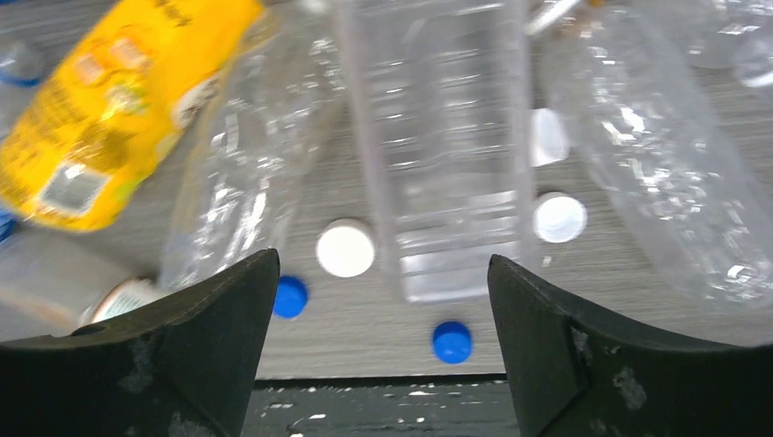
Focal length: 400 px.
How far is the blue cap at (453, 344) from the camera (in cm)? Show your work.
Real size ≈ 3.1 cm
Opposite edges: (453, 321), (453, 363)
Size in the image = 363 - 321 = 42 px
Distance from the camera = focal length × real size / size in the image = 400 × 3.1 / 42 = 29.5 cm
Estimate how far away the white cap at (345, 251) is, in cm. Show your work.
Real size ≈ 4.1 cm
Opposite edges: (345, 218), (345, 277)
Size in the image = 277 - 218 = 59 px
Distance from the camera = focal length × real size / size in the image = 400 × 4.1 / 59 = 27.8 cm
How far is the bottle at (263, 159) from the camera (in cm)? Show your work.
Real size ≈ 6.3 cm
Opposite edges: (199, 132), (302, 175)
Size in the image = √((302 - 199)² + (175 - 132)²) = 112 px
Distance from the camera = focal length × real size / size in the image = 400 × 6.3 / 112 = 22.5 cm
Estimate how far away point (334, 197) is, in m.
0.270
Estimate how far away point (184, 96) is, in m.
0.215
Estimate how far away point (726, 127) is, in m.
0.234
